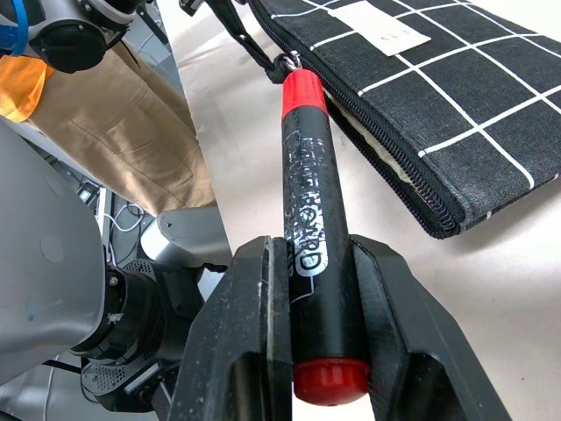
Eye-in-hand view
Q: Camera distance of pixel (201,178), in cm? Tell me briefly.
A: Measured from the camera, pixel (201,178) is 94.6cm away.
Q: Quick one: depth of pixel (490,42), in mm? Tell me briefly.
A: Pixel (490,42) lies at roughly 177mm from the camera.
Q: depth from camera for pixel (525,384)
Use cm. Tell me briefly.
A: The camera sees pixel (525,384) at a depth of 13.2cm.
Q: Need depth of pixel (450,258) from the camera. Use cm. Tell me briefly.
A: Pixel (450,258) lies at roughly 16.6cm from the camera.
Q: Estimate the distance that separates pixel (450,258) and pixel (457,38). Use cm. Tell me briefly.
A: Pixel (450,258) and pixel (457,38) sit about 11.4cm from each other.
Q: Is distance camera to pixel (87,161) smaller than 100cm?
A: yes
